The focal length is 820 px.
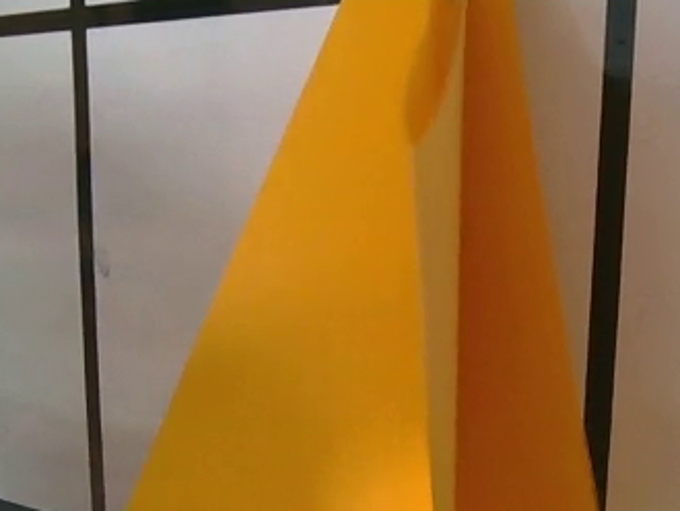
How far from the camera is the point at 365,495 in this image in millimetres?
121

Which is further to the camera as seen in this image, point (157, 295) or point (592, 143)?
point (157, 295)

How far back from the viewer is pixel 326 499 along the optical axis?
12.3 cm

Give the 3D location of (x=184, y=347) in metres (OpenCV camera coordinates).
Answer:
(-0.028, 0.017, 0.150)

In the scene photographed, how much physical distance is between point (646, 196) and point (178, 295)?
0.275 feet

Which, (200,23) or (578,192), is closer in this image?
(578,192)

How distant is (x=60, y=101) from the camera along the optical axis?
16.2 centimetres

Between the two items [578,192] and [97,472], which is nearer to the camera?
[578,192]

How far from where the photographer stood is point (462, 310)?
0.348ft

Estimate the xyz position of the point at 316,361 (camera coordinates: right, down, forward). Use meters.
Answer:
(-0.003, 0.016, 0.123)

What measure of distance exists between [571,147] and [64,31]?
0.328 feet

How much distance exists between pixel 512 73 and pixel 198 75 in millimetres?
57

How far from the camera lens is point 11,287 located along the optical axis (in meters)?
0.17

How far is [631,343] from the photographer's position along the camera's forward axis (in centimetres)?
10.6

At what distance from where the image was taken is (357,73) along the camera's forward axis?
0.386 ft

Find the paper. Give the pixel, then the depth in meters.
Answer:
(330, 382), 0.123 meters

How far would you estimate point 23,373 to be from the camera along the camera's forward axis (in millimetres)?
174
